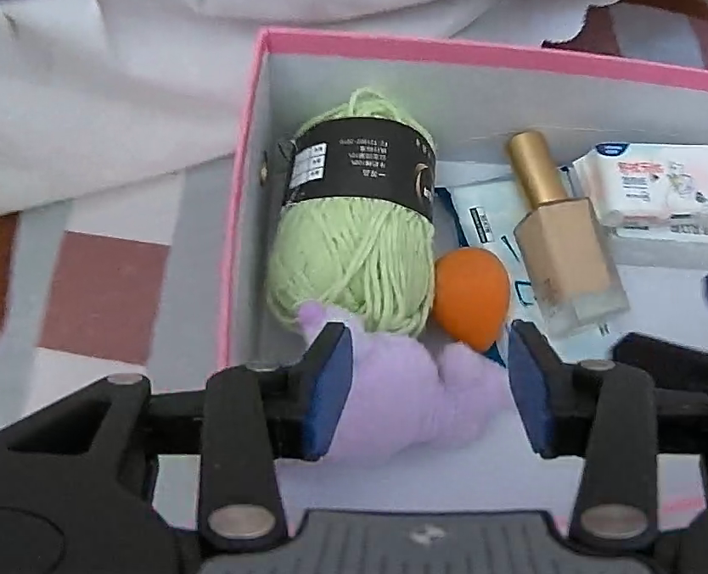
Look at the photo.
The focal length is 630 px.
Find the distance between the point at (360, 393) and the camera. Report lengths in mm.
~234mm
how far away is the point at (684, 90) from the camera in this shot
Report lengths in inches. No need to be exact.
~10in
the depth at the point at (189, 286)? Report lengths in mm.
~318mm
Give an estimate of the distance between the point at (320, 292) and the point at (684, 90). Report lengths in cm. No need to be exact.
~20cm
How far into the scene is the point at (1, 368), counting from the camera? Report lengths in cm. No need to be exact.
~29cm
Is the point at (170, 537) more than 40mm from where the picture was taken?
Yes
